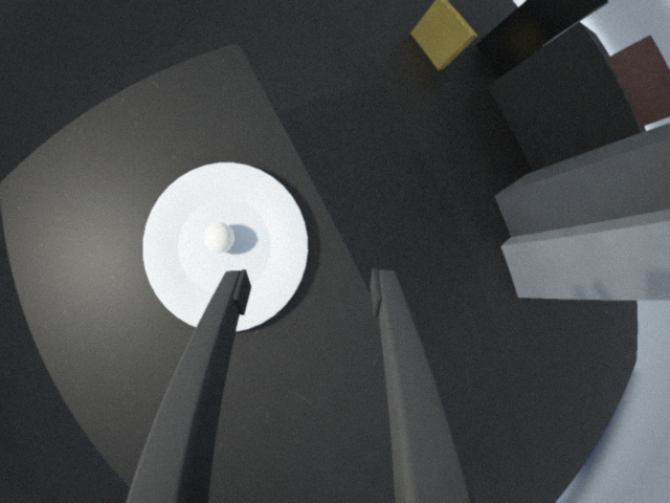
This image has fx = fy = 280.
Q: How far away from the viewer does the plate located at (253, 248) sit, in metres? A rough figure will do.
A: ~0.36 m
Q: How much distance separates the camera from the ball located at (219, 237), in metres? A rough figure will do.
A: ~0.31 m
Q: What's the camera depth reading for the surface at (495, 136), in metres? A rough figure will do.
A: ~1.53 m
Q: From the ball located at (219, 237), how far is the plate located at (253, 248), in metres? A rough figure will do.
A: ~0.06 m
Q: In terms of depth, which comes first from the camera: the surface at (339, 197) or the surface at (218, 132)?
A: The surface at (218, 132)
